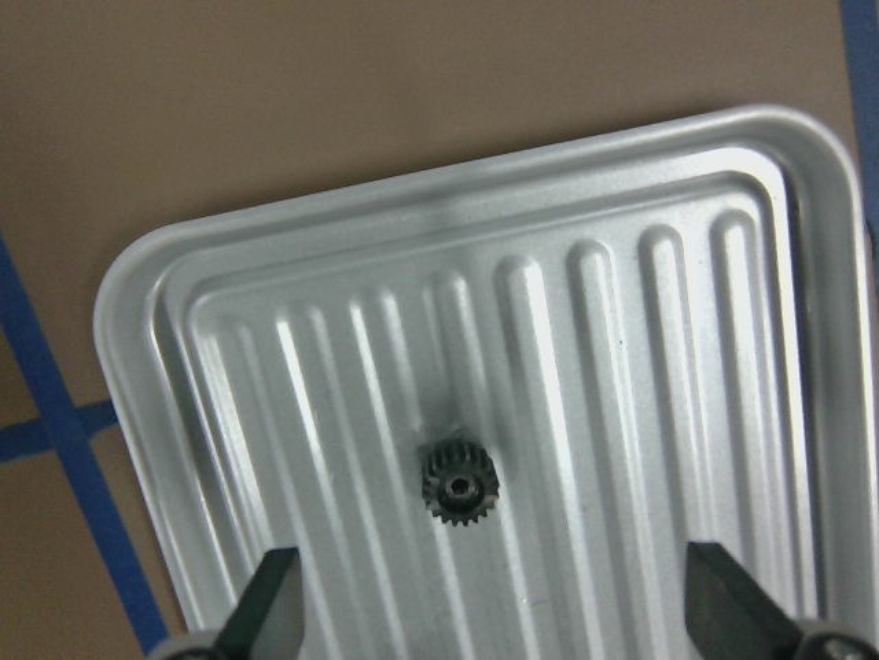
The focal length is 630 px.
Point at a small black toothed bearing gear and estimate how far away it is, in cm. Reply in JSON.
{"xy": [459, 477], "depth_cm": 17.7}
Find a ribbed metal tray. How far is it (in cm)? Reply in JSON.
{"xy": [633, 305], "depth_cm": 17.8}
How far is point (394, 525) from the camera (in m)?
0.188
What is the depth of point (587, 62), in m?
0.166
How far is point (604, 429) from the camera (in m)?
0.185
